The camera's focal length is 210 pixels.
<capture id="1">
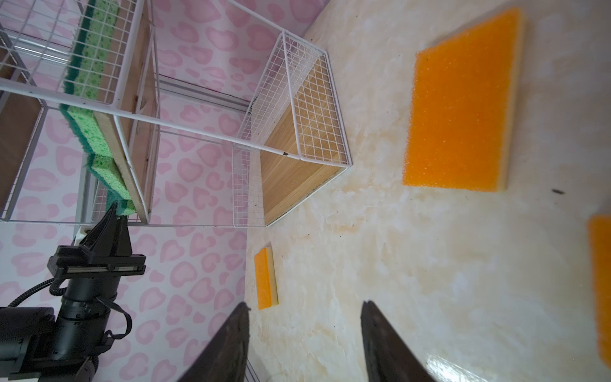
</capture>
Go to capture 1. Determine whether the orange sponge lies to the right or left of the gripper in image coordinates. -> right
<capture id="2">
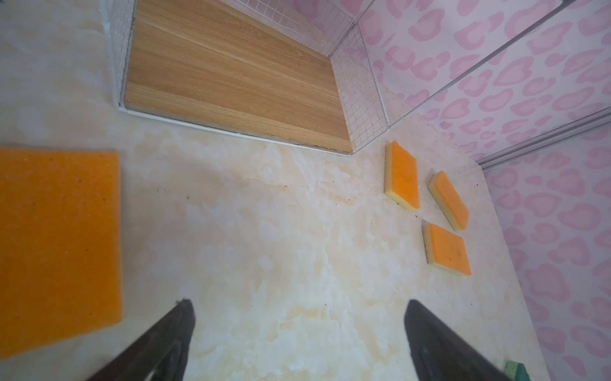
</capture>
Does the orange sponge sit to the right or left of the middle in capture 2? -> left
